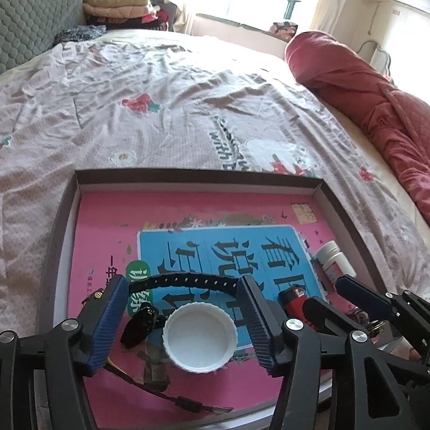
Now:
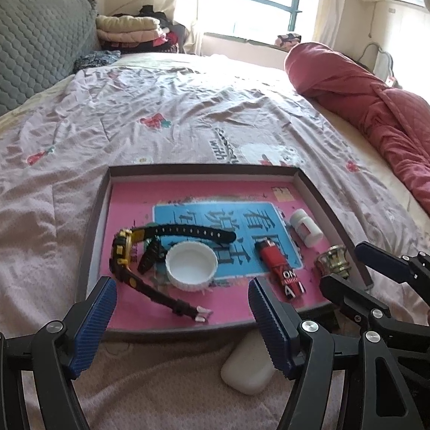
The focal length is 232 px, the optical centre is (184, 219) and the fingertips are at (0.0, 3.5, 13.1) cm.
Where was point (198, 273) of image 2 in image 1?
[209, 348]
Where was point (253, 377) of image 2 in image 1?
out of view
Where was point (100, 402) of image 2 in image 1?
out of view
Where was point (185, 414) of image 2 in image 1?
out of view
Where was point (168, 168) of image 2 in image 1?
[159, 174]
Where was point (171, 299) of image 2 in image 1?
[170, 396]
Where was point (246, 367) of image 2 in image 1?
out of view
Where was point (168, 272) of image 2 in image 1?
[167, 349]
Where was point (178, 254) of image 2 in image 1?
[180, 319]
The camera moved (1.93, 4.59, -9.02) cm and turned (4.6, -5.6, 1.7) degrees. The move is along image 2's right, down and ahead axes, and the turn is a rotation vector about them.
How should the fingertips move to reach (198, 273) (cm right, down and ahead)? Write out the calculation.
In image 1: (209, 348)
Lens distortion: too large to triangulate
Estimated depth ≈ 21.6 cm
Right of the camera = (x - centre x) * depth / focal length = (198 - 184) * 21.6 / 232 = 1.3 cm
Down from the camera = (y - centre y) * depth / focal length = (273 - 219) * 21.6 / 232 = 5.0 cm
Offset = (right, down, depth) - fingertips = (1.3, 5.0, 21.6) - (0.0, 3.5, 13.1) = (1.3, 1.5, 8.5) cm
Between the fingers? no
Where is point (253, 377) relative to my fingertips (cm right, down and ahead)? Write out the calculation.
In image 1: out of view, so can't triangulate
Estimated depth ≈ 15.1 cm
Right of the camera ≈ 5.6 cm
Down from the camera ≈ 13.0 cm
Offset = (right, down, depth) - fingertips = (5.6, 13.0, 15.1) - (0.0, 3.5, 13.1) = (5.6, 9.5, 2.0) cm
Between the fingers? no
